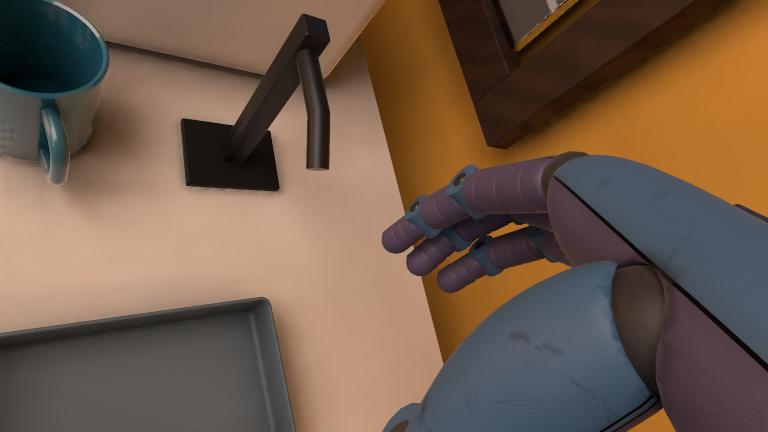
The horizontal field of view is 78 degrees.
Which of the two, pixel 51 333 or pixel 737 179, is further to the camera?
pixel 737 179

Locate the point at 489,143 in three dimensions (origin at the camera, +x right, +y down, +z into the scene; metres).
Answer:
(0.123, -0.085, 0.553)

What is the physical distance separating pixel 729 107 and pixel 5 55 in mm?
593

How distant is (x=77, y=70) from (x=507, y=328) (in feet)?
1.376

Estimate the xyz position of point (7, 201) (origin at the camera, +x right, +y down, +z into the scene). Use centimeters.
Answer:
(-27.8, -1.1, 34.9)

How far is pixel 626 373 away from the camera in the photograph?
0.076 m

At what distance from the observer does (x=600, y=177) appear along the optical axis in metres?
0.107

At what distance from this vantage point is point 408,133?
2.517 feet

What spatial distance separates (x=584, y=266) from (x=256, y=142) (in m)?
0.388

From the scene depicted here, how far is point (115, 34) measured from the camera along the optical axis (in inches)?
16.69

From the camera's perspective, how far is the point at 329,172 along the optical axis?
53.6cm

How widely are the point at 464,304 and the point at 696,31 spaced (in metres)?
0.408

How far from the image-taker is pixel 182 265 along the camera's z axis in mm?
402

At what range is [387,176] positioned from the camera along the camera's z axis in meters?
0.587

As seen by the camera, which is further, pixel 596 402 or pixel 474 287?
pixel 474 287

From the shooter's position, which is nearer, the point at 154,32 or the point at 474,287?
the point at 154,32

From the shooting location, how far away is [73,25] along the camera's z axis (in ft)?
1.136

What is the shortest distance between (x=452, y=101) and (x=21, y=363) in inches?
22.49

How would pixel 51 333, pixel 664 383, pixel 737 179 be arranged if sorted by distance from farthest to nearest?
pixel 737 179 > pixel 51 333 > pixel 664 383

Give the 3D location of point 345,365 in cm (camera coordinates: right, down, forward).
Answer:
(-3.7, 14.2, 45.1)

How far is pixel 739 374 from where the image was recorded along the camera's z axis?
61mm

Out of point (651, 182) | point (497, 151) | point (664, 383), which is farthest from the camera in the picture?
point (497, 151)

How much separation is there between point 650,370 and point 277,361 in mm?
342
